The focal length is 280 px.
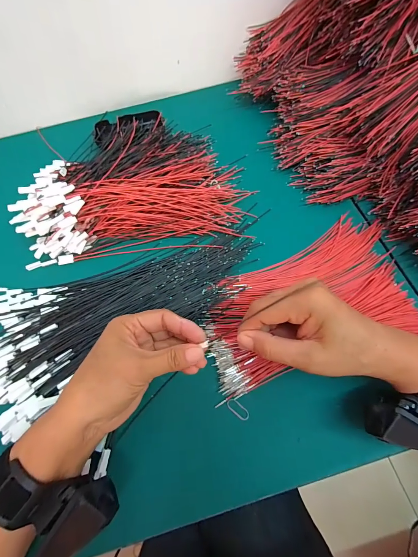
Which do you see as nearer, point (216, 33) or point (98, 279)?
point (98, 279)

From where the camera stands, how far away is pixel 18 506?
0.186 m

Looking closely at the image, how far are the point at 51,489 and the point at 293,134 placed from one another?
0.484m

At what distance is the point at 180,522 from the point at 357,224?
1.259ft

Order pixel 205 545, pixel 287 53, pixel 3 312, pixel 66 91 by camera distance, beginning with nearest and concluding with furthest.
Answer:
1. pixel 3 312
2. pixel 205 545
3. pixel 287 53
4. pixel 66 91

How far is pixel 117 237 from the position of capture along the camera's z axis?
37.5cm

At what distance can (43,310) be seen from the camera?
1.051 ft

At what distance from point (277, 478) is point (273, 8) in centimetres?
64.9

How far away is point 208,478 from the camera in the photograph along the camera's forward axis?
10.25 inches

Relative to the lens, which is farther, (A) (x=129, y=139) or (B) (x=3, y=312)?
(A) (x=129, y=139)

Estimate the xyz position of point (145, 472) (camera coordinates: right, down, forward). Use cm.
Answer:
(-6.1, 18.4, 25.9)

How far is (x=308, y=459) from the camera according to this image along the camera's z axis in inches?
10.28

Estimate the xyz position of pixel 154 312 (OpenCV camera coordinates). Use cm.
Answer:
(-5.0, 3.1, 25.0)

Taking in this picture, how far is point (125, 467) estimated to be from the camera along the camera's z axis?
25.8cm

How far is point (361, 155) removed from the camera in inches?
14.75

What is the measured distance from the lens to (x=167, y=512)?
0.806 feet

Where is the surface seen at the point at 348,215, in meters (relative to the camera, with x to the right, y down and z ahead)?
(0.185, -0.082, 0.382)

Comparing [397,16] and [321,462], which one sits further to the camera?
[397,16]

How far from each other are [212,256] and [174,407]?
17.9cm

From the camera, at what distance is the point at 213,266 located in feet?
1.113

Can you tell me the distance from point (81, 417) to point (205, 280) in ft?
0.627

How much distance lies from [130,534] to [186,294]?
22.6 cm

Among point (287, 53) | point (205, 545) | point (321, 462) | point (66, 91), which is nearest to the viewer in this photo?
point (321, 462)
